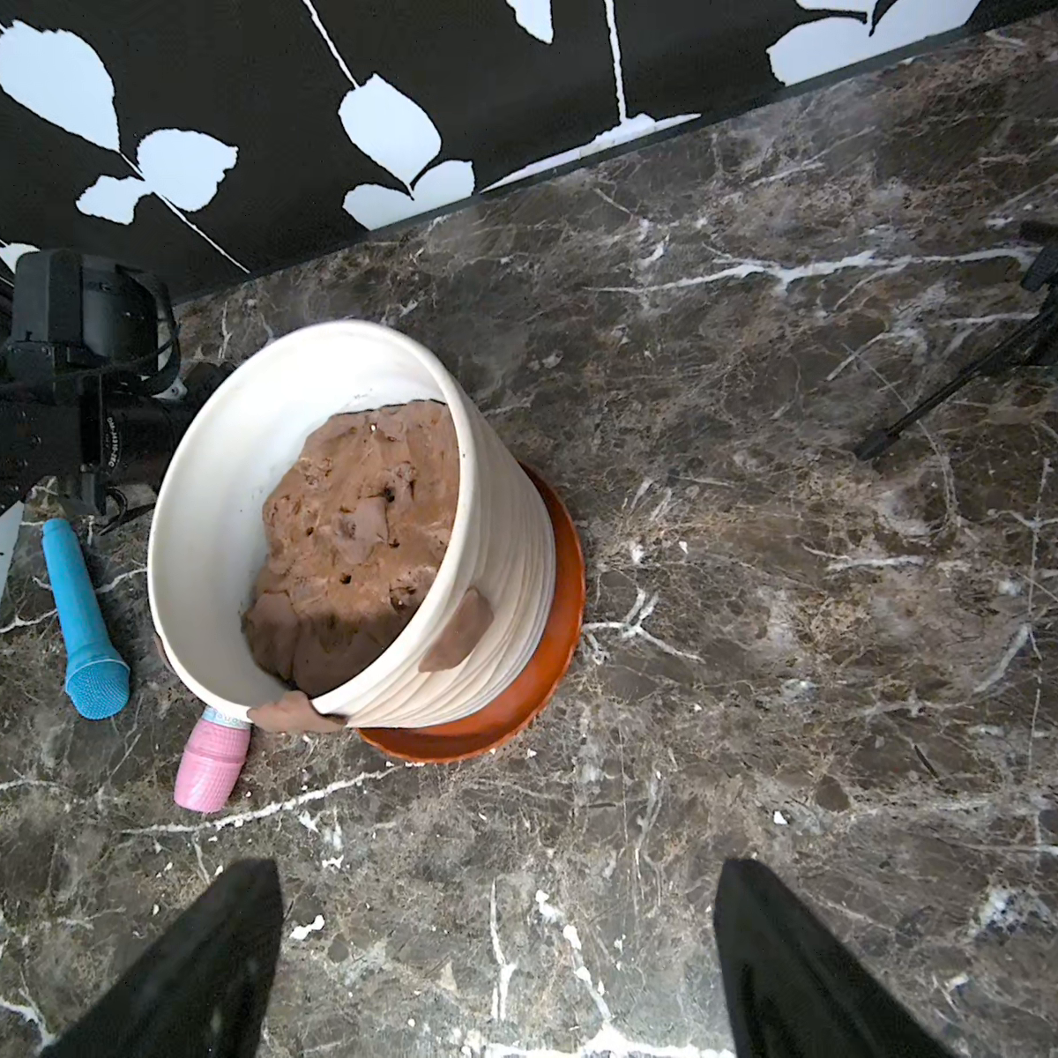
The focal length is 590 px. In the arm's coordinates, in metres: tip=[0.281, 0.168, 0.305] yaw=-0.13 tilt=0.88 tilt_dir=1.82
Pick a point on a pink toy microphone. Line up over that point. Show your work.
Pink toy microphone: pixel (217, 743)
Going straight down, the gripper lands at: (699, 799)
Gap right in the picture ≈ -0.338 m
Gap up in the picture ≈ 0.030 m
Picture right, in the arm's axes = (cos(yaw), sin(yaw)) = (cos(-0.13), sin(-0.13)) = (0.992, -0.130)
Picture up, in the arm's axes = (-sin(yaw), cos(yaw)) = (0.130, 0.992)
Move = gap right × picture right + gap up × picture up = -0.338 × (0.992, -0.130) + 0.030 × (0.130, 0.992) = (-0.331, 0.074) m
Target = tip + move = (0.281, 0.168) + (-0.331, 0.074) = (-0.050, 0.242) m
Distance to move = √((-0.331)² + 0.074²) = 0.339 m
Already lined up (within 0.02 m)? 0.339 ≥ 0.02, so no
